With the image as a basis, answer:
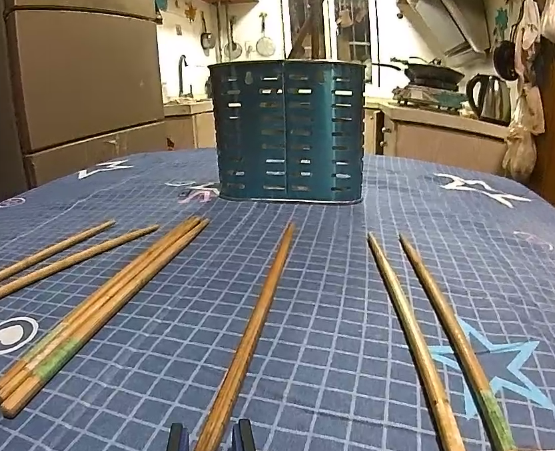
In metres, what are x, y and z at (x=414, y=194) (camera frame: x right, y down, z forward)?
(0.158, -0.042, 0.460)

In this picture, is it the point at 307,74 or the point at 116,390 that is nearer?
the point at 116,390

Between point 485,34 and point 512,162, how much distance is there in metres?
0.982

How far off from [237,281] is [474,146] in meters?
1.483

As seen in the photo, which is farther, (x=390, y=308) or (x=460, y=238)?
(x=460, y=238)

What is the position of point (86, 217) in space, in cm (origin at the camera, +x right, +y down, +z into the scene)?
(-18.8, -1.4, 38.1)

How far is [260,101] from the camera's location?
376 mm

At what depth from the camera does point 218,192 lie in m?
0.440

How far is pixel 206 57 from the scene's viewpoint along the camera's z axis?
3.079 metres

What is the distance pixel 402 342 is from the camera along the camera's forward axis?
17.9 cm

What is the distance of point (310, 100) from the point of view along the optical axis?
0.372m

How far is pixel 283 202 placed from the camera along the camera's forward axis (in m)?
0.403

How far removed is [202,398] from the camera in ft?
0.460

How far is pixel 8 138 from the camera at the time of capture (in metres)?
0.777

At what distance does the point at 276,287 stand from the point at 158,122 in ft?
3.717

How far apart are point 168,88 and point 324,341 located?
101.77 inches

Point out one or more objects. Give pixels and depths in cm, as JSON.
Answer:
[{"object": "bench", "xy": [342, 340], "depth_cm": 18.0}, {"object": "slotted utensil holder", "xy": [289, 130], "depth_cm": 38.4}]

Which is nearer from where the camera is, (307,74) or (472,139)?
(307,74)
